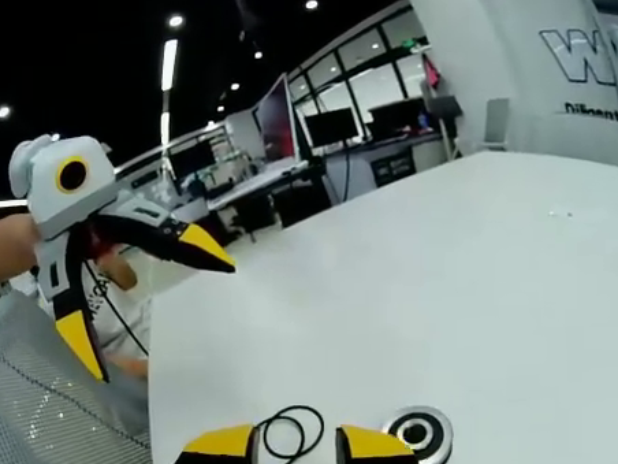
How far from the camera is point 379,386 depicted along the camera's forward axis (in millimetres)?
176

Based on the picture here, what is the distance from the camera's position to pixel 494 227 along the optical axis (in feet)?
1.147

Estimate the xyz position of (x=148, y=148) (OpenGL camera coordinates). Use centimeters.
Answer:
(-266.4, 152.8, -425.9)

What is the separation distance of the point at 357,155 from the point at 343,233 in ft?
5.050

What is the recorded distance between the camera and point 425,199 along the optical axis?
1.806 ft

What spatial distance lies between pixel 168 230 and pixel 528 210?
0.489 meters

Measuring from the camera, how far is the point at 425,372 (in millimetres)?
174

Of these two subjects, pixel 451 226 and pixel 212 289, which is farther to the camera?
pixel 212 289

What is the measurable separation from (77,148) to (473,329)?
0.340 m

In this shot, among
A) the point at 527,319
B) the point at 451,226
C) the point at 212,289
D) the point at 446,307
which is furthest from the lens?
the point at 212,289

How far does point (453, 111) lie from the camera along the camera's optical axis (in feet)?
6.585

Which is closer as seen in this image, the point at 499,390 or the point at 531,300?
the point at 499,390

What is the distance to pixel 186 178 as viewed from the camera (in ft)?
10.601

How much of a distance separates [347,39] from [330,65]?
54.8 cm

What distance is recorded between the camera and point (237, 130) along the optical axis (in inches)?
178.55

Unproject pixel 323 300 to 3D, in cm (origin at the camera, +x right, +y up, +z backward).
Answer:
(1.6, -7.4, -30.7)

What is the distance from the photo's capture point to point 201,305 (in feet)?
1.279

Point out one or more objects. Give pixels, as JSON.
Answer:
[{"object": "rings", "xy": [289, 434]}]
